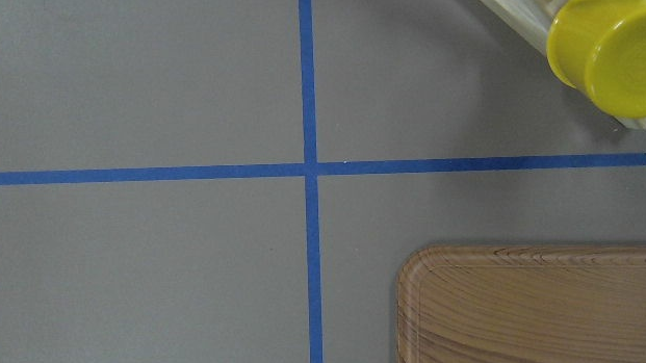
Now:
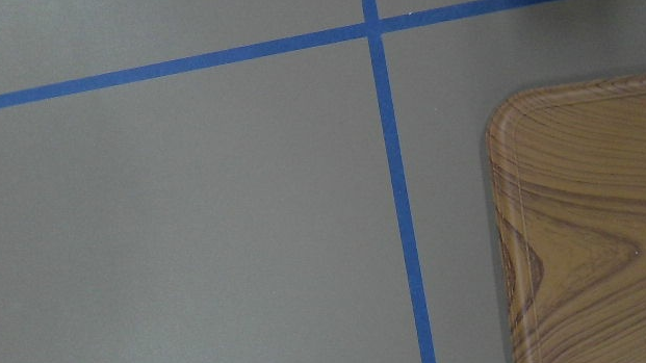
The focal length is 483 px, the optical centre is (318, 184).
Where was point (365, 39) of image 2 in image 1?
[302, 177]
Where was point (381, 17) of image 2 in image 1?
[319, 161]
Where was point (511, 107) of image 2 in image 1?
[419, 261]
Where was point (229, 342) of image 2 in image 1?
out of view
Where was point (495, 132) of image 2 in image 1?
[404, 280]
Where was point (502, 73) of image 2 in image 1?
[418, 226]
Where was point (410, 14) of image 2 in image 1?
[345, 162]
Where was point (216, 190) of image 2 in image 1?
[145, 294]
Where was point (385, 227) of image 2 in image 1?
[297, 349]
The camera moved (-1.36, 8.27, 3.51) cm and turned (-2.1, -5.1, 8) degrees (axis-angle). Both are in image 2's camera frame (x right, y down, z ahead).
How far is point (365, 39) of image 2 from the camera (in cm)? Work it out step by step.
In image 1: (302, 177)
Lens distortion: small
Without the rotation = (302, 177) rotated by (2.1, 5.1, -8) degrees = (343, 159)
Disparity in y = 159 - 39 = 120 px
Pixels from centre = 159 - 184 = -25 px
Depth = (focal length × move down - pixels from centre × move ahead) / disparity = (483 × 8.27 - (-25) × 3.51) / 120 = (3994.41 - (-87.75)) / 120 = 4082.16 / 120 = 34.0 cm
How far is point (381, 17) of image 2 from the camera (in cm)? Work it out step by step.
In image 1: (319, 161)
Lens distortion: small
Without the rotation = (319, 161) rotated by (2.1, 5.1, -8) degrees = (358, 140)
Disparity in y = 140 - 17 = 123 px
Pixels from centre = 140 - 184 = -44 px
Depth = (focal length × move down - pixels from centre × move ahead) / disparity = (483 × 8.27 - (-44) × 3.51) / 123 = (3994.41 - (-154.44)) / 123 = 4148.85 / 123 = 33.7 cm
